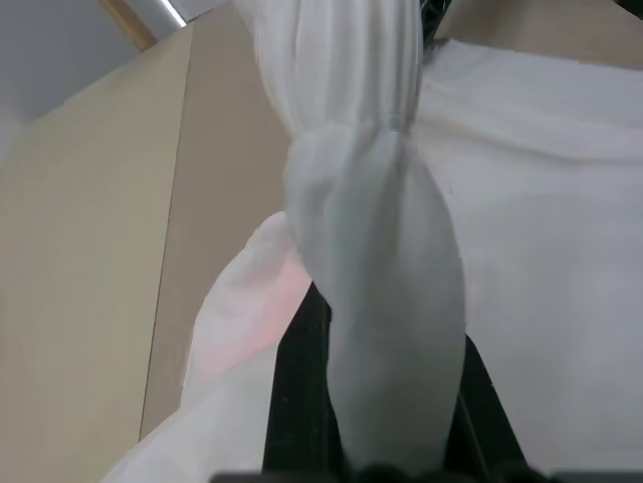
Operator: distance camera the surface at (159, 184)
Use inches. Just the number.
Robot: 15.9
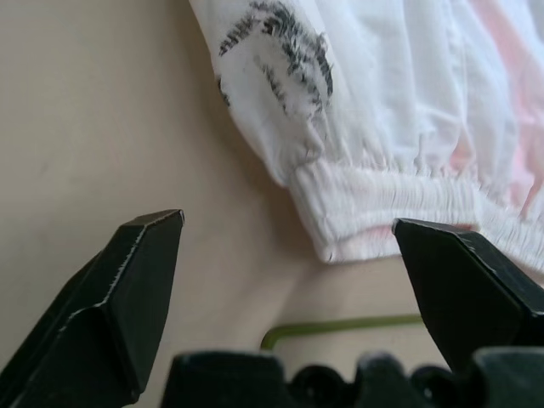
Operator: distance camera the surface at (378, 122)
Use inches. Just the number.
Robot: 5.0
